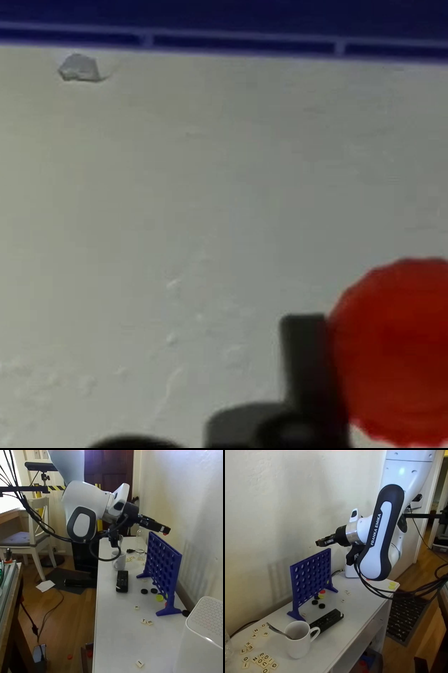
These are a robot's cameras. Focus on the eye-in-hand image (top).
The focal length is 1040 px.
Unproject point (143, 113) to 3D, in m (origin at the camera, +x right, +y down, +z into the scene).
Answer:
(-0.025, -0.034, 0.324)

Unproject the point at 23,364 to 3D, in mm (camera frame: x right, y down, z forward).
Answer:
(-61, 43, 318)

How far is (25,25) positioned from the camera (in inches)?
7.20

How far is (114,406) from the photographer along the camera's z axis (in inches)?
12.59

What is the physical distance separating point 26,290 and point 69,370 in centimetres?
2.8

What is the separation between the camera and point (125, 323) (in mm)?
321

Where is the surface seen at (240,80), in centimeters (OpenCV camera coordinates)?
(0.5, -4.5, 32.7)

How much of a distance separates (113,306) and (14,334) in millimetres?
31

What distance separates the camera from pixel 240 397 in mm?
323

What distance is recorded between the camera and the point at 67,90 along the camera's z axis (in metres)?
0.32

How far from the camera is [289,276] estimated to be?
0.33 m

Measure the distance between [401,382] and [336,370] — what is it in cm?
1.3

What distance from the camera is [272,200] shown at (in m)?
0.33

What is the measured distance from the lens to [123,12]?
181 millimetres

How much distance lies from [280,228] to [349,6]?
15.2 centimetres

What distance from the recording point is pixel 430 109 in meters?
0.33
